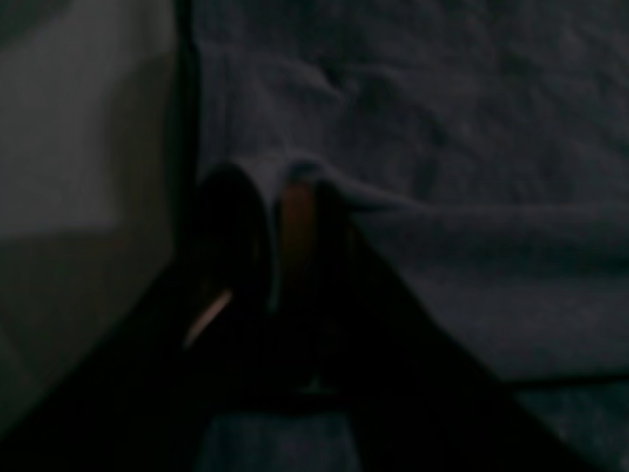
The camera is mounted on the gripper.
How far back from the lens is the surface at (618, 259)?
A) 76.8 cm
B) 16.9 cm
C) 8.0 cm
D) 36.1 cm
B
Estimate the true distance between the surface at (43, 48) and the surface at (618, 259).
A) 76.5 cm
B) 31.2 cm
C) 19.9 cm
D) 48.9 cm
C
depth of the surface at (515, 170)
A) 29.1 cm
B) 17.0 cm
B
